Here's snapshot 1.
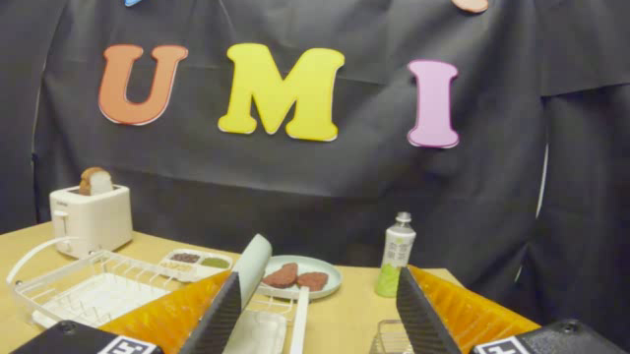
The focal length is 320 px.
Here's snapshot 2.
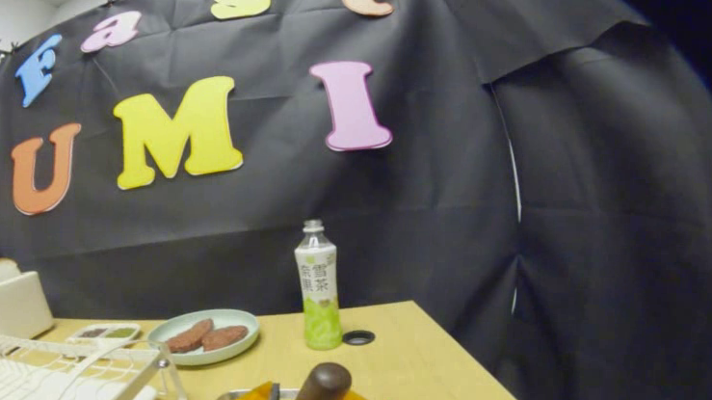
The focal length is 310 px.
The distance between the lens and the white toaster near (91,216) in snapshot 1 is 55.4 cm.
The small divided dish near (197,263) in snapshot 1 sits 67.5 cm from the camera.
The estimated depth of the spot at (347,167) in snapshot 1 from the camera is 88.5 cm.
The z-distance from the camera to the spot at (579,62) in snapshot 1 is 63.1 cm.
